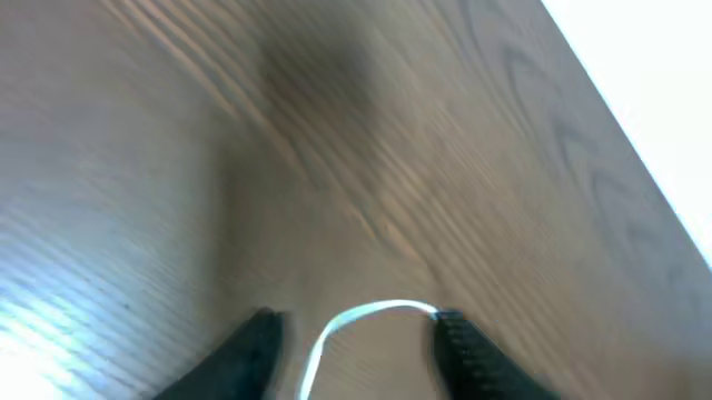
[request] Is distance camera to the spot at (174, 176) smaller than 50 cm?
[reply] Yes.
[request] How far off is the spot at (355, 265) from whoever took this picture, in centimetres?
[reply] 28.2
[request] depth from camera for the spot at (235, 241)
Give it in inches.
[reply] 9.4
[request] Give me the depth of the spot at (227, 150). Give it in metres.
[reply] 0.237
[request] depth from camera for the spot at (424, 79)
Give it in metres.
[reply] 0.319
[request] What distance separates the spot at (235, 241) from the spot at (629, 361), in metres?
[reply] 0.538
